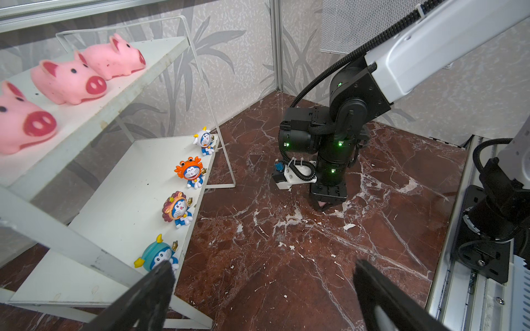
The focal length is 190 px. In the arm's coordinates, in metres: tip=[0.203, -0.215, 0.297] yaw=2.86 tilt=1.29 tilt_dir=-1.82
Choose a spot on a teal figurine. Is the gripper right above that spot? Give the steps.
Teal figurine: at (156, 255)
Going straight down, the gripper lands: below the image
Gap right in the image ≈ -0.123 m
Gap up in the image ≈ 0.051 m
Image right, in the arm's axes = (cos(yaw), sin(yaw)) = (cos(2.86), sin(2.86)) = (-0.961, 0.278)
Image up, in the arm's axes = (-sin(yaw), cos(yaw)) = (-0.278, -0.961)
Move = gap right * image right + gap up * image up = -0.123 * (-0.961, 0.278) + 0.051 * (-0.278, -0.961) = (0.104, -0.083) m
New position = tip + move = (0.203, -0.215) + (0.104, -0.083) = (0.307, -0.298) m
Distance to move = sqrt(0.104^2 + (-0.083)^2) = 0.133 m
Lined up (within 0.02 m)? 0.133 >= 0.02, so no
